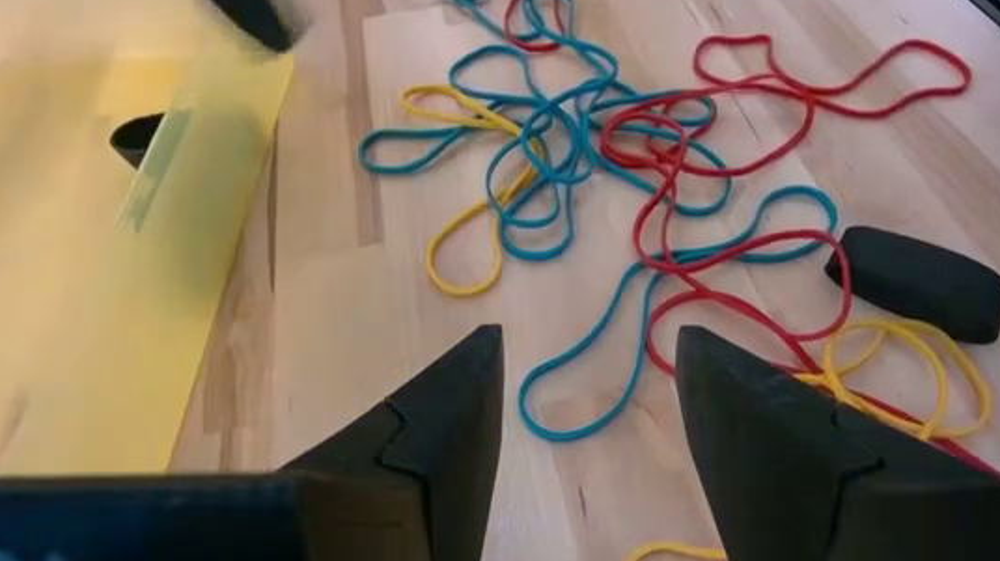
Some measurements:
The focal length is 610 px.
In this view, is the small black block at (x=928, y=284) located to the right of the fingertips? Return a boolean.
true
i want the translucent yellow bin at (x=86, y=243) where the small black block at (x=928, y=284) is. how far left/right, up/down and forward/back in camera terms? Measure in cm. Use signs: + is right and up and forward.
+32, -1, -4
